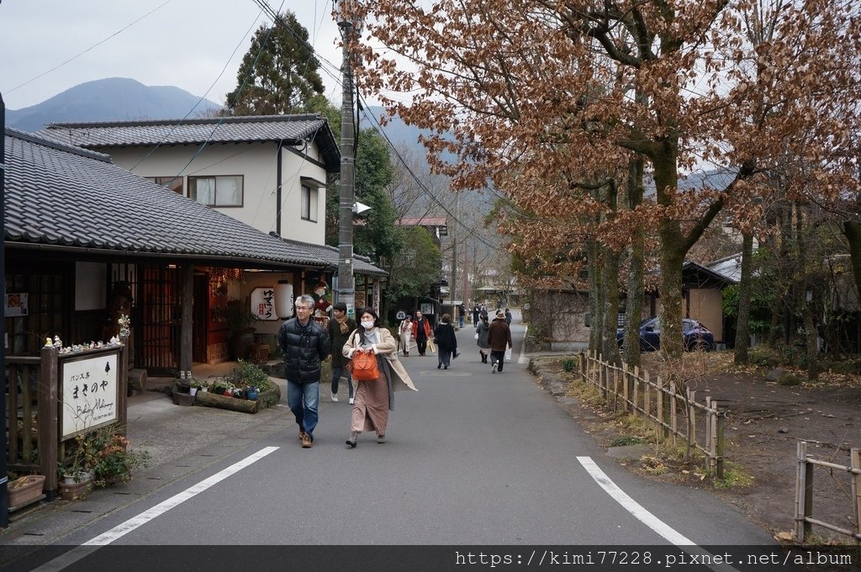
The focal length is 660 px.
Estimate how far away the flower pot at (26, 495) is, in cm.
540.6
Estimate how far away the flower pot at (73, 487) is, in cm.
584.8
